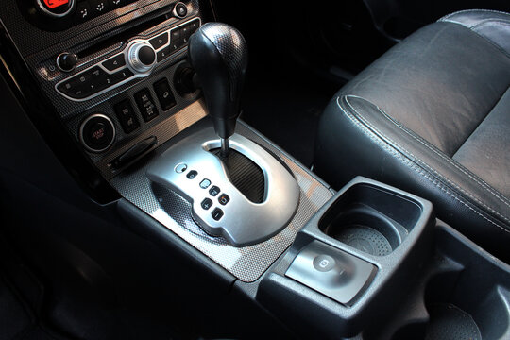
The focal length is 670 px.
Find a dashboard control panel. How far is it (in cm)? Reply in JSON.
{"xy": [127, 63], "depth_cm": 68.2}
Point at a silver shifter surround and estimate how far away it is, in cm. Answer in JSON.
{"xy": [214, 174], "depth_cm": 69.5}
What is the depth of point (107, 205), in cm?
71.1
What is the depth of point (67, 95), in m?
0.649
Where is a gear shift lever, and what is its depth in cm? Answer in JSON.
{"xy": [220, 74], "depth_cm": 60.3}
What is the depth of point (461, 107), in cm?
78.5
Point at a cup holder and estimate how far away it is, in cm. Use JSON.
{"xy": [370, 219], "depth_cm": 69.1}
